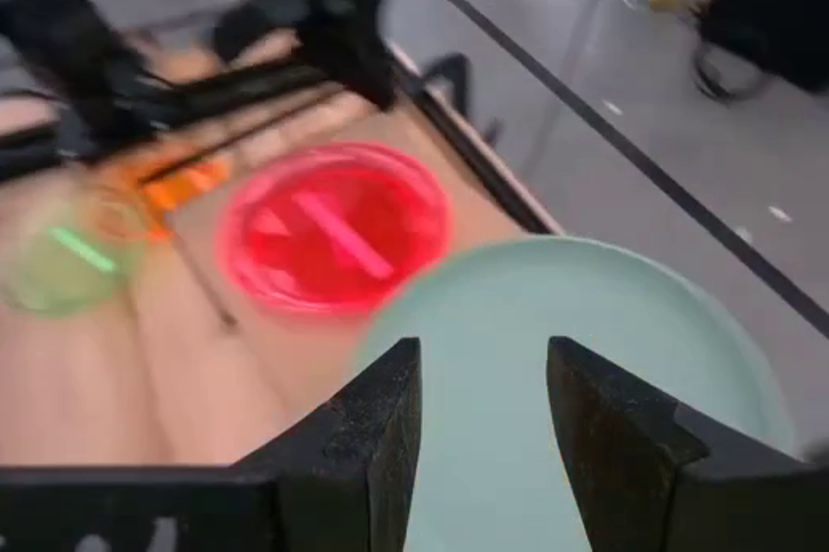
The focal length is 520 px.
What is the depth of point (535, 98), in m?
2.119
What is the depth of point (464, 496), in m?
0.235
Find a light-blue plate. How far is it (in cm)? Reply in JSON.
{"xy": [528, 290], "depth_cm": 30.5}
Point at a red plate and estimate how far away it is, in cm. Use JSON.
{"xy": [336, 221], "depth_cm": 38.4}
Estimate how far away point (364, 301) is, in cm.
34.3
